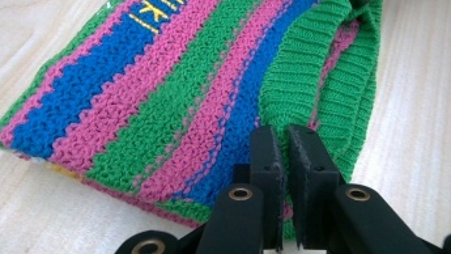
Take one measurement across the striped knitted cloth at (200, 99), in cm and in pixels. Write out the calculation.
Real span ≈ 13.3 cm
Edge pixels: (17, 99), (373, 99)
Span in the image = 373 − 17 = 356 px
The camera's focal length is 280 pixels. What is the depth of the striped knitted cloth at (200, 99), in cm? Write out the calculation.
Depth = focal length × real span / span in the image = 280 × 13.3 / 356 = 10.5 cm
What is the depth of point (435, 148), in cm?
13.8
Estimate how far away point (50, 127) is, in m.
0.084
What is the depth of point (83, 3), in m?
0.153
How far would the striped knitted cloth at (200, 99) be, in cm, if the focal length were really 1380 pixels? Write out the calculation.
Depth = focal length × real span / span in the image = 1380 × 13.3 / 356 = 51.6 cm
